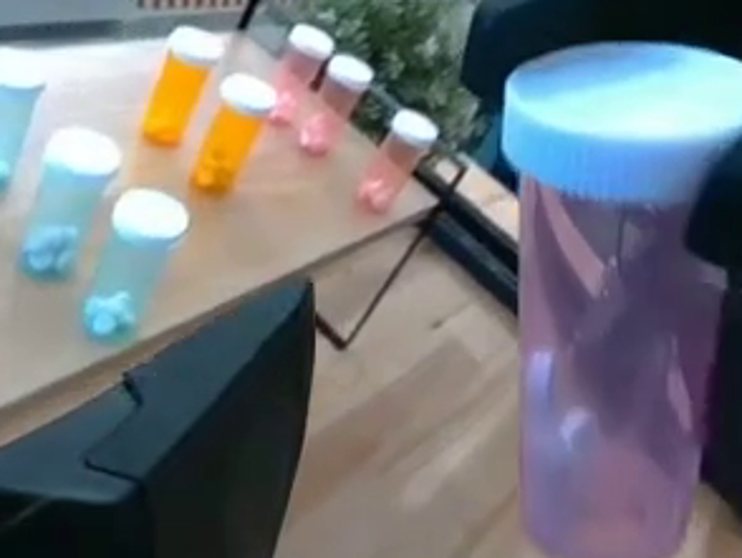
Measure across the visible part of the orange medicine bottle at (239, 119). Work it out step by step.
Real size ~ 6.6 cm
Edge pixels: (216, 193), (253, 77)
Size in the image = sqrt((253 - 216)**2 + (193 - 77)**2) = 122 px
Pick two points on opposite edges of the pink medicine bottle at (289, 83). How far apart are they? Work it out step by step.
Real size ~ 6.4 cm
Edge pixels: (272, 119), (318, 28)
Size in the image = sqrt((318 - 272)**2 + (119 - 28)**2) = 102 px
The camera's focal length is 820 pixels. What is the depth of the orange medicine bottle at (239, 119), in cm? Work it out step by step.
Distance from the camera = focal length * real size / size in the image = 820 * 6.6 / 122 = 44.4 cm
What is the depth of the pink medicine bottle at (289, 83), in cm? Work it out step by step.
Distance from the camera = focal length * real size / size in the image = 820 * 6.4 / 102 = 51.5 cm
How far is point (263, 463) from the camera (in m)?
0.081
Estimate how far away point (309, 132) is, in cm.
51.3
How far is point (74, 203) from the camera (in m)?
0.316
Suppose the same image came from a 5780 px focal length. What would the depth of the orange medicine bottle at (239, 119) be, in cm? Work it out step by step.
Distance from the camera = focal length * real size / size in the image = 5780 * 6.6 / 122 = 312.7 cm
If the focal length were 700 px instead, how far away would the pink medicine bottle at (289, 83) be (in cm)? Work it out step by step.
Distance from the camera = focal length * real size / size in the image = 700 * 6.4 / 102 = 43.9 cm
